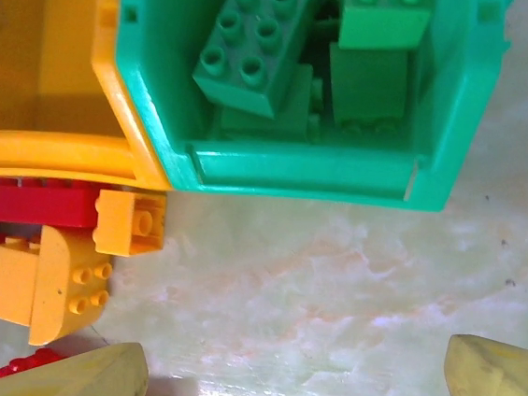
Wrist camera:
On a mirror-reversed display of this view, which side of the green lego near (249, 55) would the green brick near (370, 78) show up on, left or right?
Left.

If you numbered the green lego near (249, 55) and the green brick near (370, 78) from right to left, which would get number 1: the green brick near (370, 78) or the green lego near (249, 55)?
The green brick.

